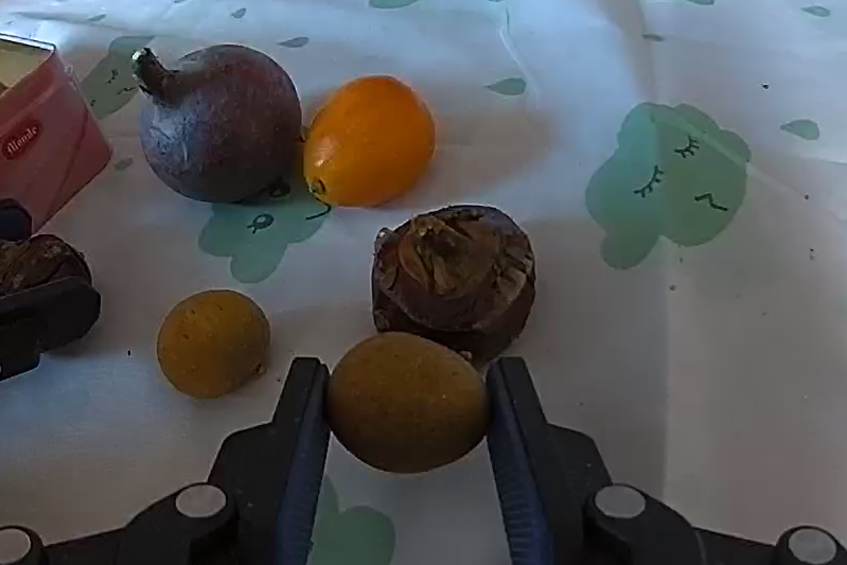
Q1. Looking at the small orange near (373, 133), how wide is it?
A. 3.6 cm
B. 6.2 cm
A1. A. 3.6 cm

Q2. Order the dark brown wrinkled fruit near (221, 118) and the small brown fruit near (408, 405) by distance to the camera: which is closest?
A. the dark brown wrinkled fruit
B. the small brown fruit
A2. B. the small brown fruit

Q3. How far from the dark brown wrinkled fruit near (221, 118) is the small orange near (373, 133)?
A. 4.3 cm
B. 2.1 cm
A3. A. 4.3 cm

